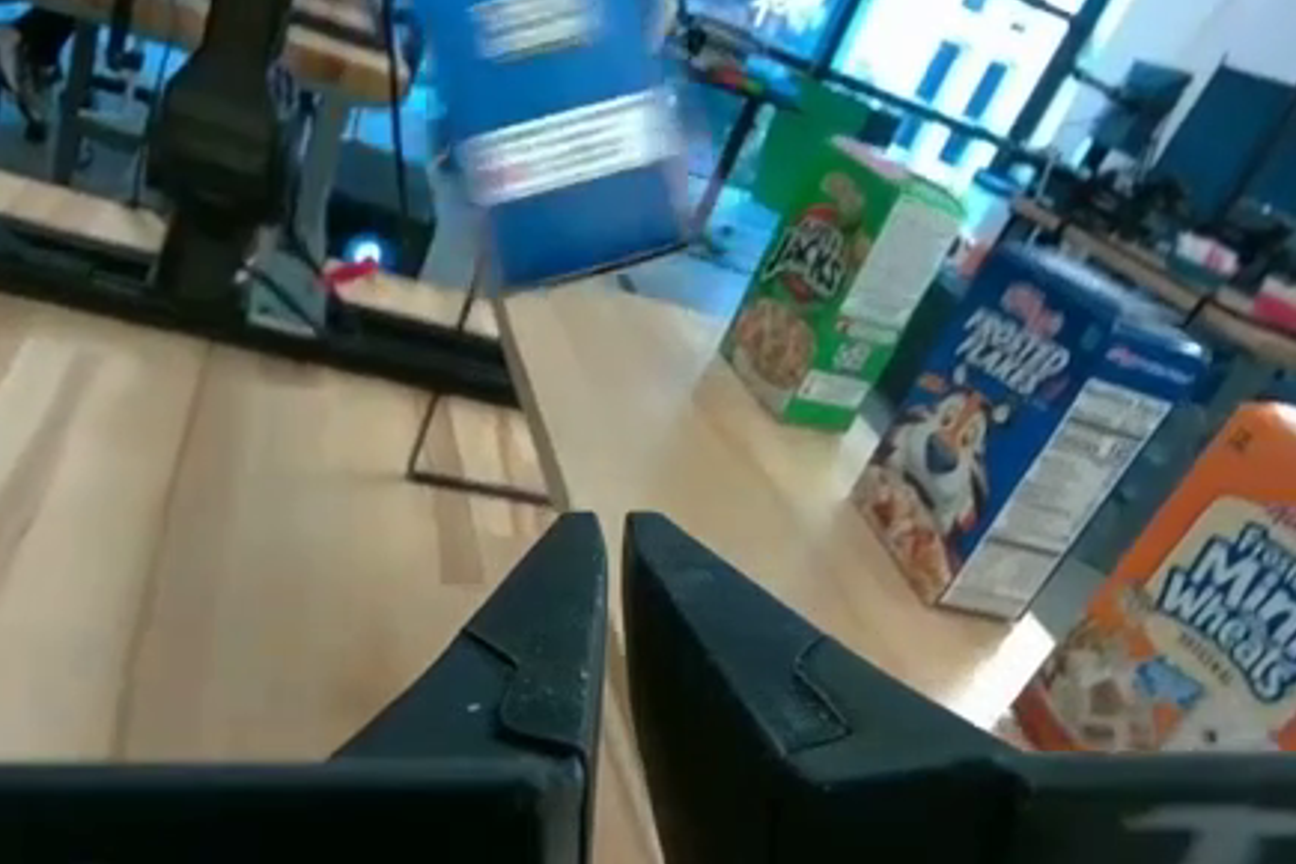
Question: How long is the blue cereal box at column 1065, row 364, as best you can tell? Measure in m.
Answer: It's about 0.126 m long.

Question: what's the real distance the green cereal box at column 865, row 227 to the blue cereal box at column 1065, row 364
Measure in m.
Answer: They're about 0.127 m apart.

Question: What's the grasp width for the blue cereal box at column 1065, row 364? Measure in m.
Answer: About 0.077 m.

